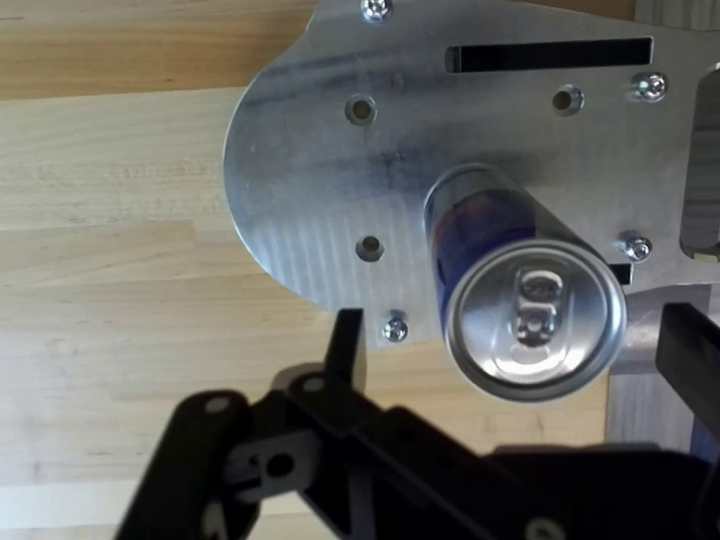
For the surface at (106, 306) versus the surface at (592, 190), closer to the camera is the surface at (592, 190).
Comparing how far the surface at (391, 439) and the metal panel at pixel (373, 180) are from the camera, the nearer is the surface at (391, 439).
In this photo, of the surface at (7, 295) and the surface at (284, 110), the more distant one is the surface at (7, 295).
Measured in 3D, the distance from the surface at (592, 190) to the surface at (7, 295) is 31.8 centimetres.
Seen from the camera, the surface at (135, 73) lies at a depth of 27.8 centimetres.
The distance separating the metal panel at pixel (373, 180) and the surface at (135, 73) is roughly 12.6 centimetres.
